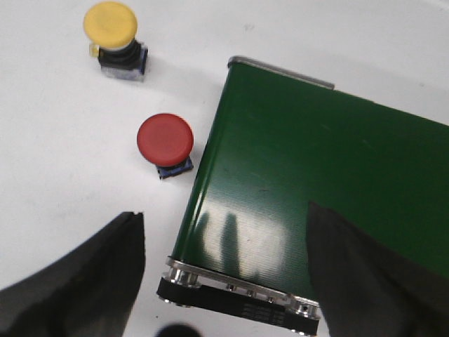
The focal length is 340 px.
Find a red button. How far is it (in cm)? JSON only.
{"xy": [164, 135], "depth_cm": 23.6}
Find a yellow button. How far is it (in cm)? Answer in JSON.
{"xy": [109, 21], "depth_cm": 25.3}
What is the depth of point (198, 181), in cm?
24.1
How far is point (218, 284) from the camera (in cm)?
23.7
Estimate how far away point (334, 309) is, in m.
0.10
